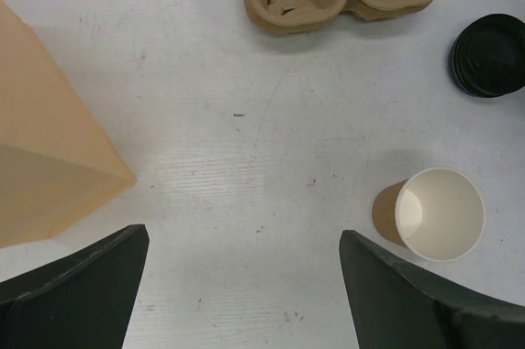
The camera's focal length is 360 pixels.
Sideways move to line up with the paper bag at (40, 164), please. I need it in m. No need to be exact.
The left-right offset of the paper bag at (40, 164) with respect to the end effector is 0.12 meters to the left.
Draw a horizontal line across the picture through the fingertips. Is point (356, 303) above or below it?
Point (356, 303) appears below the fingertips in the picture.
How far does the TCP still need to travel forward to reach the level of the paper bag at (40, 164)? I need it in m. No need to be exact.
Projected onto the approach axis, the distance from the fingertips to the paper bag at (40, 164) comes to 0.06 meters.
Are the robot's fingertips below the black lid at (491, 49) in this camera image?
Yes.
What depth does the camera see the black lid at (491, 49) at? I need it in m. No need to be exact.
The black lid at (491, 49) appears at a camera distance of 0.42 meters.
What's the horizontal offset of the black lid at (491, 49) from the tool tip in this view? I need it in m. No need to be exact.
Compared with the fingertips, the black lid at (491, 49) sits off to the side by 0.28 meters to the right.
